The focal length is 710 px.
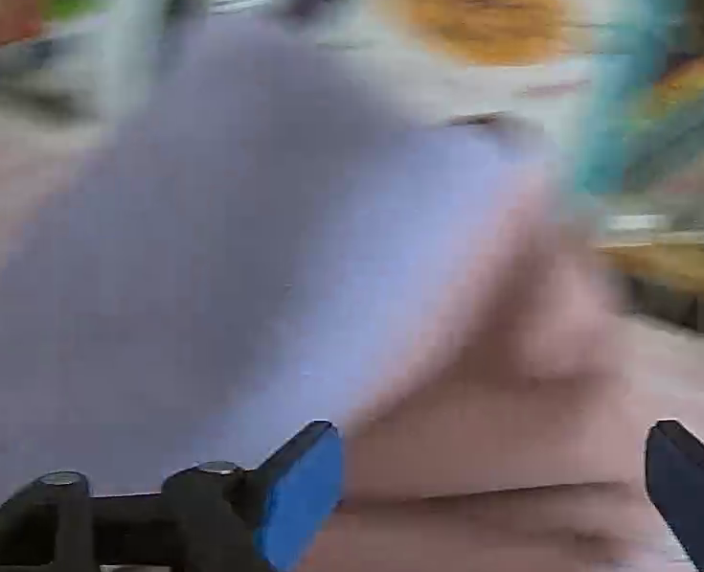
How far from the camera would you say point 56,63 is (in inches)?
26.30

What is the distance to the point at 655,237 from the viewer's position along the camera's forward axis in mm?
536

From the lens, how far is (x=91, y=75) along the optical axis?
23.25 inches

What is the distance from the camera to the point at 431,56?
0.512m

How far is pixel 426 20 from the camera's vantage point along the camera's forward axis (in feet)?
1.683

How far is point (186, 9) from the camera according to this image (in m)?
0.605

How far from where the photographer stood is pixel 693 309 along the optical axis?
0.508m

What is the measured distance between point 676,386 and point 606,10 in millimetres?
276

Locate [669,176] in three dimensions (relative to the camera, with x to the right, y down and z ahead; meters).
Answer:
(0.260, -0.091, 0.547)

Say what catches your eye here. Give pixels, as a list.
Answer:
- pink cloth (513, 546)

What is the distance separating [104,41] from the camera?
574 millimetres

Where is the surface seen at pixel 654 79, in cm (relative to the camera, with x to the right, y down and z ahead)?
(23.8, -16.7, 51.9)
